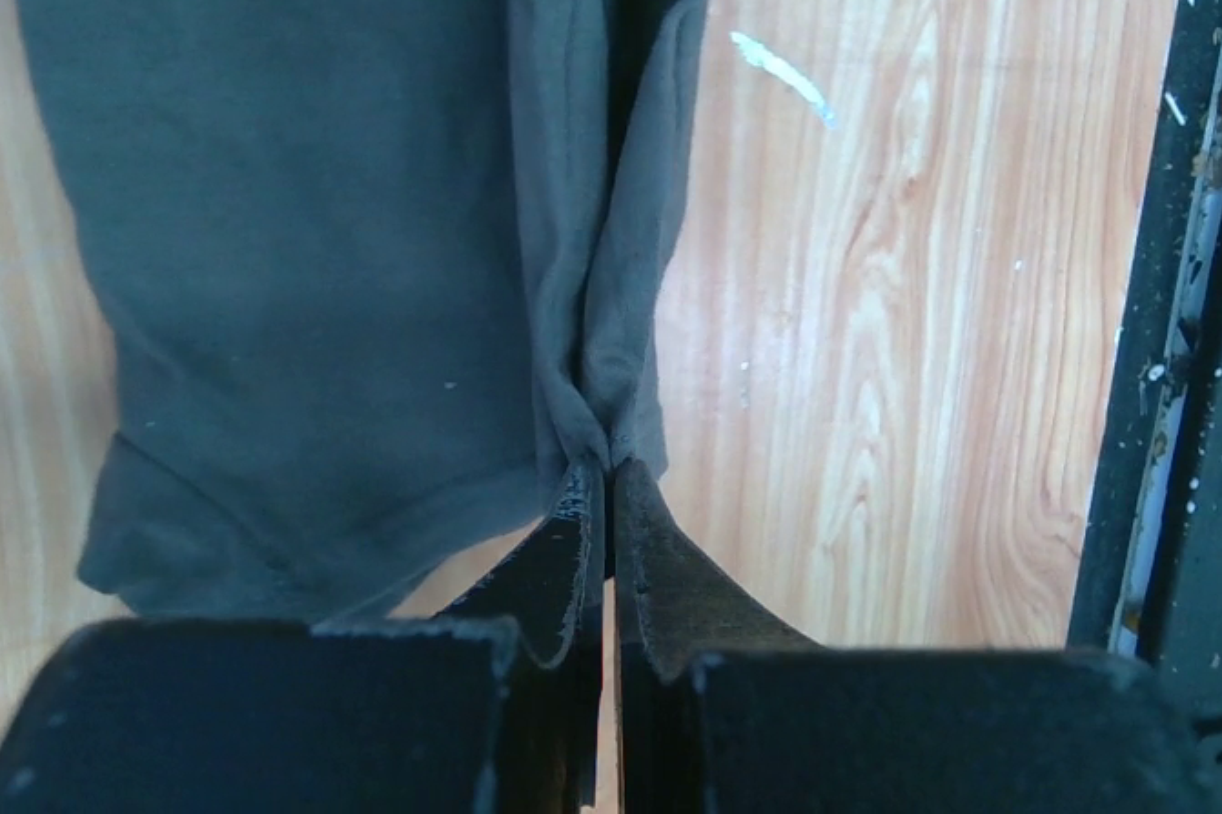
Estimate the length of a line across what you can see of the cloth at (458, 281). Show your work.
Real span ≈ 12.4 cm
Endpoints: (90, 281), (660, 281)
Span in the image = 660 - 90 = 570 px
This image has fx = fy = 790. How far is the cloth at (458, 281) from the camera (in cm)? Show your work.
Distance = focal length * real span / span in the image = 790 * 12.4 / 570 = 17.2 cm
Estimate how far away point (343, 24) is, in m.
0.17
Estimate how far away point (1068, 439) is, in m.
0.24
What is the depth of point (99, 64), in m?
0.16
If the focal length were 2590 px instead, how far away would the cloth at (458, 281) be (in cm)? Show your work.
Distance = focal length * real span / span in the image = 2590 * 12.4 / 570 = 56.3 cm
